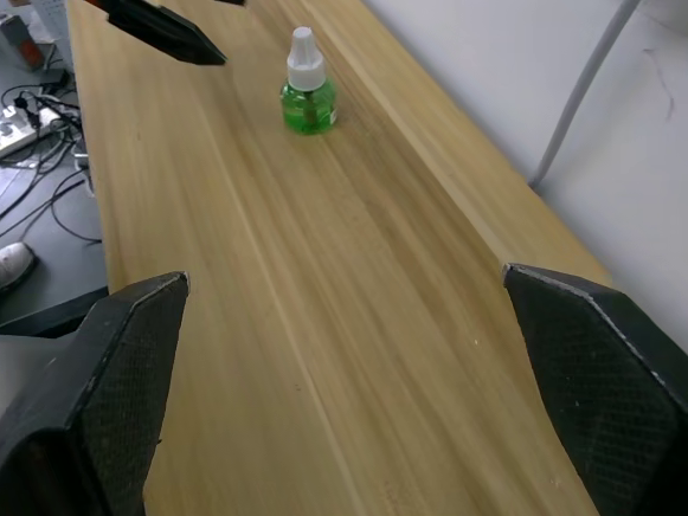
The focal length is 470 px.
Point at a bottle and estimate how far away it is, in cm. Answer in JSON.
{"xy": [307, 95], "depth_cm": 34.7}
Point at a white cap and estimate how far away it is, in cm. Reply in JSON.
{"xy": [304, 59], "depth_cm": 33.4}
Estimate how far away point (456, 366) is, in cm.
25.5
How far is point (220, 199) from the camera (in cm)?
33.3
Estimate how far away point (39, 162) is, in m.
1.213
